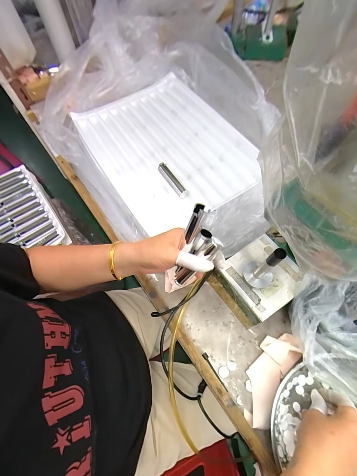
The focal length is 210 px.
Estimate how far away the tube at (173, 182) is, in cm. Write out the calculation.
Edge pixels: (159, 164), (186, 197)
Physical span: about 9.1 cm
Apparent span = sqrt((186 - 159)^2 + (197 - 164)^2) = 43 px
Depth = focal length * physical span / apparent span = 210 * 9.1 / 43 = 44.4 cm
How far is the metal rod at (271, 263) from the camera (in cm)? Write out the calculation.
Edge pixels: (255, 278), (284, 249)
Physical span: about 6.4 cm
Apparent span = sqrt((284 - 255)^2 + (278 - 249)^2) = 41 px
Depth = focal length * physical span / apparent span = 210 * 6.4 / 41 = 32.8 cm
